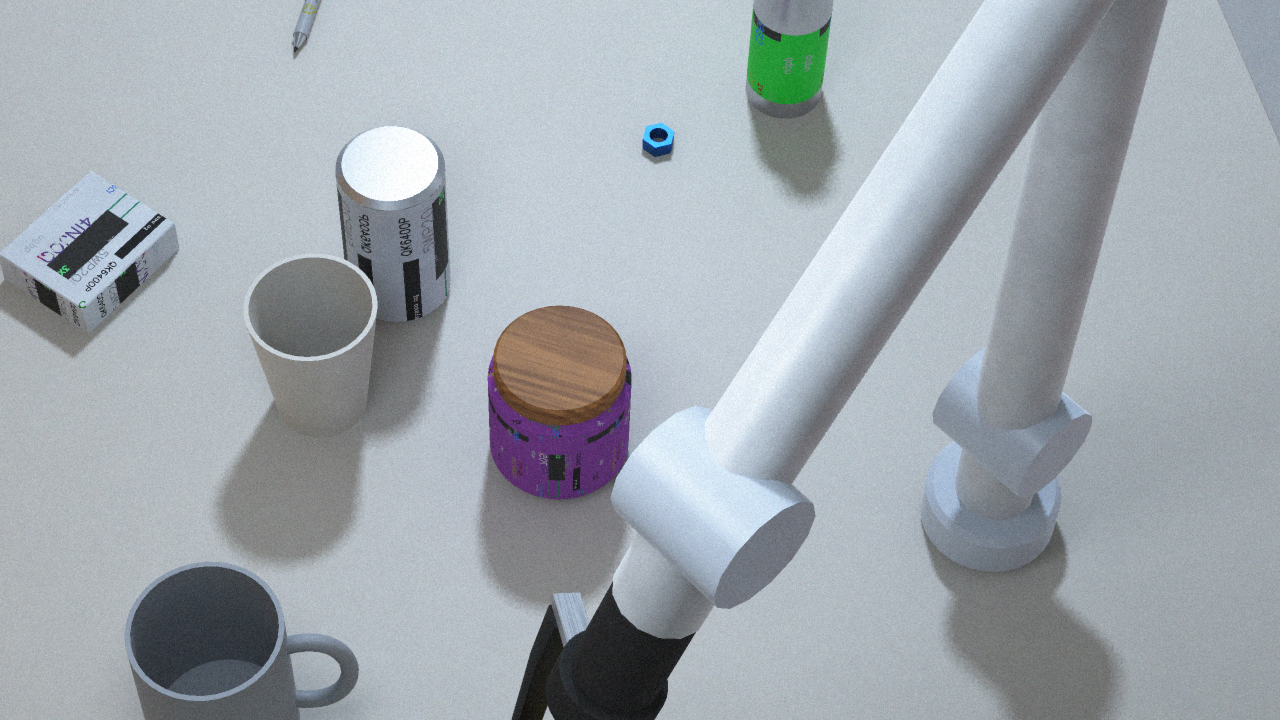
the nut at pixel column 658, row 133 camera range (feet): 6
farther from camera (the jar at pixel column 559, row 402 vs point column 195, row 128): point column 195, row 128
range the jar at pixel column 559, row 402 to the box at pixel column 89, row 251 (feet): 1
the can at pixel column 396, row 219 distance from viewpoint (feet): 5
